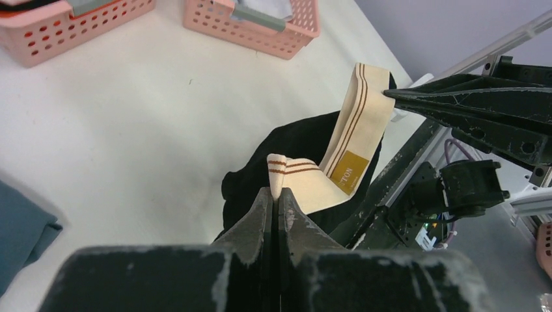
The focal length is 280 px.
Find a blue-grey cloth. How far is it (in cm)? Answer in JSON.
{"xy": [29, 227], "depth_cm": 24.9}
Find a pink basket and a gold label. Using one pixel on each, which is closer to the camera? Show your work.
Pink basket: pixel (278, 39), depth ~ 45.5 cm
Gold label: pixel (345, 177), depth ~ 25.4 cm
Depths: 25.4 < 45.5
Closer: gold label
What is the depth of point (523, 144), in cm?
19.0
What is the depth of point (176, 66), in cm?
40.4
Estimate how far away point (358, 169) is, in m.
0.254
